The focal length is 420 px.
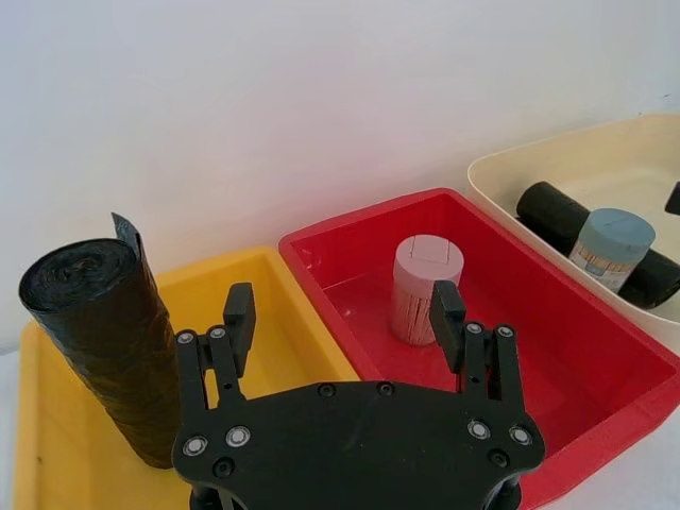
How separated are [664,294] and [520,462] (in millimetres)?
383

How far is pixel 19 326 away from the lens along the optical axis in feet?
1.065

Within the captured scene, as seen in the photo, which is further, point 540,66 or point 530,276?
point 540,66

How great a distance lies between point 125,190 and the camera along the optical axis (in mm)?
303

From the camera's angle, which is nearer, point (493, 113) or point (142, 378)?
point (142, 378)

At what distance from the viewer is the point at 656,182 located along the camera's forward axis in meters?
0.587

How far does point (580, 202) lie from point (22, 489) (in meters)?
0.619

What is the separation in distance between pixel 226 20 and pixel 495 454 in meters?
0.292

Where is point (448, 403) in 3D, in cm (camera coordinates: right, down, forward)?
(3.0, 4.0, 11.4)

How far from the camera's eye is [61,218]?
28.9 centimetres

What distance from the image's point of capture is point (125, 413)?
0.738 ft

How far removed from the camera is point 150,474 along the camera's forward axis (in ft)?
0.903

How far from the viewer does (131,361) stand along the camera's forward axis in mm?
200

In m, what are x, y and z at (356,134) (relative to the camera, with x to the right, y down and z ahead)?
(0.016, -0.113, 0.386)

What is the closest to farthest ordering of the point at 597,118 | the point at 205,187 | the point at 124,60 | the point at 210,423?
the point at 210,423 < the point at 124,60 < the point at 205,187 < the point at 597,118

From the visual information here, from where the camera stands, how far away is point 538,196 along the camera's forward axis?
465 mm

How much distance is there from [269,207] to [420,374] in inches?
7.66

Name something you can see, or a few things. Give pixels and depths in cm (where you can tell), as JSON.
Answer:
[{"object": "blue-lidded jar", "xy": [609, 248]}, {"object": "garbage bag", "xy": [105, 344], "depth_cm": 18.6}]
